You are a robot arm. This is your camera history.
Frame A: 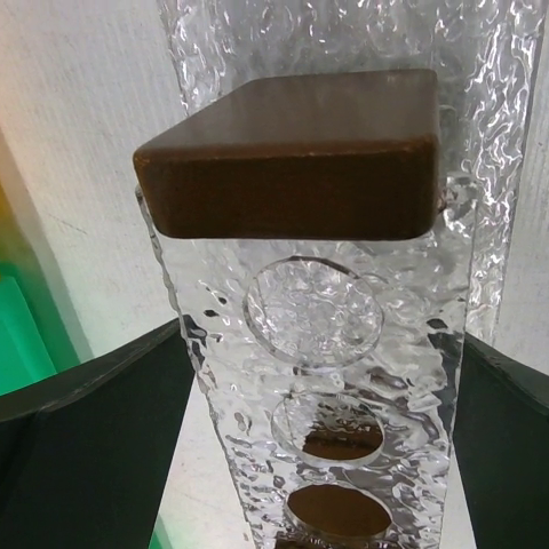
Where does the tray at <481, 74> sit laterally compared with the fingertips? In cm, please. 5.1 cm right, more or less.
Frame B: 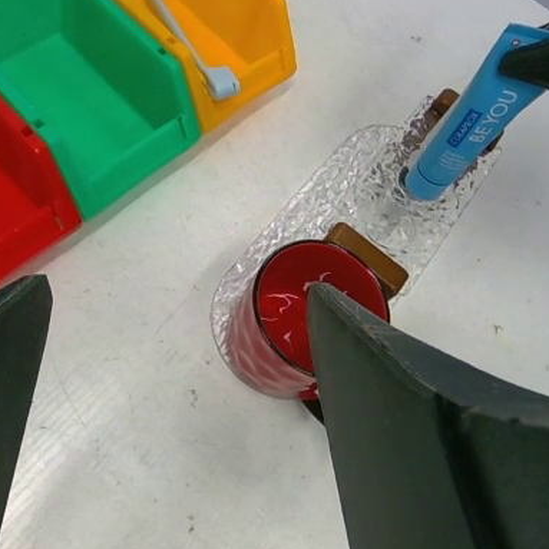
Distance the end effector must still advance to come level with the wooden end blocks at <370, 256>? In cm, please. Around 14.1 cm to go.
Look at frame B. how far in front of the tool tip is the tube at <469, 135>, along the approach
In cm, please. It's 19.1 cm.
